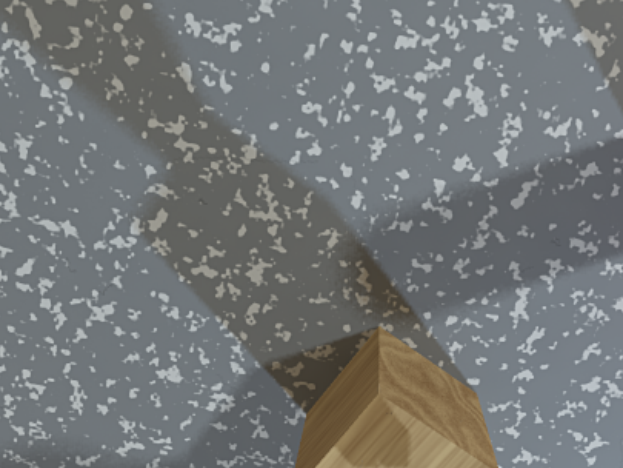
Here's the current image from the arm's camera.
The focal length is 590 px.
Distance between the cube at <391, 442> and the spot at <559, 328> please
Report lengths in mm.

roughly 63 millimeters

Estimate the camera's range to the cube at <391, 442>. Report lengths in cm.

roughly 13.6 centimeters

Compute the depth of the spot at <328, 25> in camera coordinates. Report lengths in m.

roughly 0.148 meters

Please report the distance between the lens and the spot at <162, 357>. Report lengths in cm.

roughly 17.9 centimeters

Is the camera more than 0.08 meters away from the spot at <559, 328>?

yes

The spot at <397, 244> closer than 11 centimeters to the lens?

no

